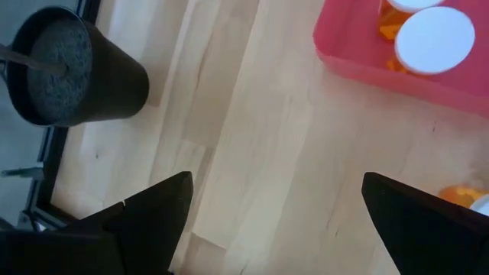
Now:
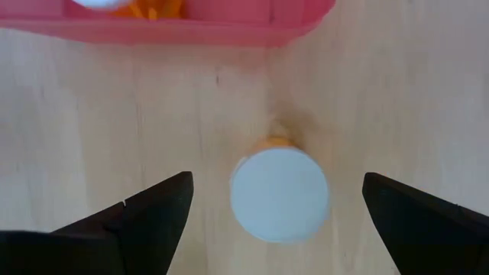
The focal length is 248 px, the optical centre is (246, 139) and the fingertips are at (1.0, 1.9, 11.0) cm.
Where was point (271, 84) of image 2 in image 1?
[480, 146]
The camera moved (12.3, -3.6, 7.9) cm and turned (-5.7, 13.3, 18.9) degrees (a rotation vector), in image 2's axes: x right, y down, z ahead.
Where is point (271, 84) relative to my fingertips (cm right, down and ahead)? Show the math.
Same point in image 1: (480, 146)
Lens distortion: small
Without the rotation = (480, 146) rotated by (5.7, -13.3, -18.9) degrees = (381, 66)
Disparity in x = 381 - 271 = 110 px
Pixels from centre = 381 - 246 = 135 px
Depth = (focal length × move right - pixels from centre × move ahead) / disparity = (248 × 12.3 - 135 × 7.9) / 110 = (3050.4 - 1066.5) / 110 = 1983.9 / 110 = 18.0 cm
Right of the camera = (x - centre x) × depth / focal length = (271 - 246) × 18.0 / 248 = 1.8 cm
Down from the camera = (y - centre y) × depth / focal length = (84 - 139) × 18.0 / 248 = -4.0 cm
From the fingertips = (right, down, depth) - fingertips = (1.8, -4.0, 18.0) - (1.0, 1.9, 11.0) = (0.8, -5.9, 7.0) cm
Between the fingers? no
